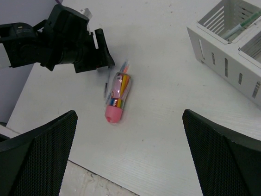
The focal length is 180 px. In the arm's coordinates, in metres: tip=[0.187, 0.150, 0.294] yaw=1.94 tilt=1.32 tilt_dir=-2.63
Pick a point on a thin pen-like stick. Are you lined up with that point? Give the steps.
Thin pen-like stick: at (245, 22)
Spot straight below the gripper: (194, 143)
Gap right in the image ≈ 0.131 m
Gap up in the image ≈ 0.182 m
Image right, in the arm's axes = (cos(yaw), sin(yaw)) = (cos(1.94), sin(1.94)) = (-0.361, 0.933)
Image up, in the arm's axes = (-sin(yaw), cos(yaw)) = (-0.933, -0.361)
Move = gap right · image right + gap up · image up = 0.131 · (-0.361, 0.933) + 0.182 · (-0.933, -0.361) = (-0.217, 0.057) m
New position = tip + move = (0.187, 0.150) + (-0.217, 0.057) = (-0.030, 0.207) m
Distance to move = √((-0.217)² + 0.057²) = 0.224 m
Lined up (within 0.02 m)? 0.224 ≥ 0.02, so no
